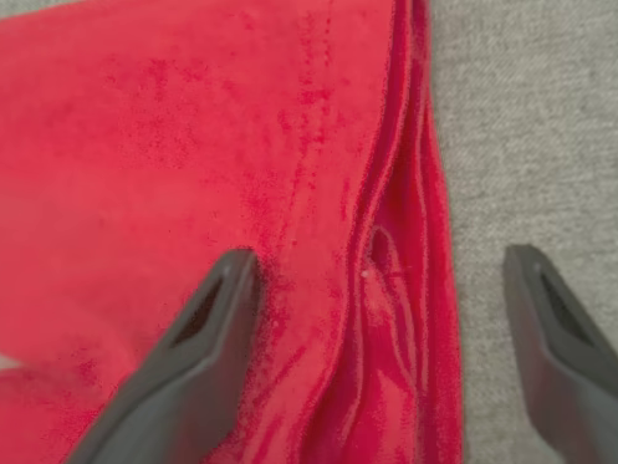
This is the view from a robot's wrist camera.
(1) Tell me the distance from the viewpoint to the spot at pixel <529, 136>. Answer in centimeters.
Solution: Approx. 11.1 centimeters
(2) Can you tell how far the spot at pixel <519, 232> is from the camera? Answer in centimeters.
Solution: Approx. 10.5 centimeters
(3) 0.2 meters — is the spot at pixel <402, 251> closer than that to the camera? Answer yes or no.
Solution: Yes
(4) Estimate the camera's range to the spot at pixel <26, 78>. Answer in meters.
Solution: Approx. 0.145 meters
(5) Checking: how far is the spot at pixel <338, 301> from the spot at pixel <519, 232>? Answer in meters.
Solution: Approx. 0.034 meters
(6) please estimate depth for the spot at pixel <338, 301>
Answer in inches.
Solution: Approx. 3.9 inches
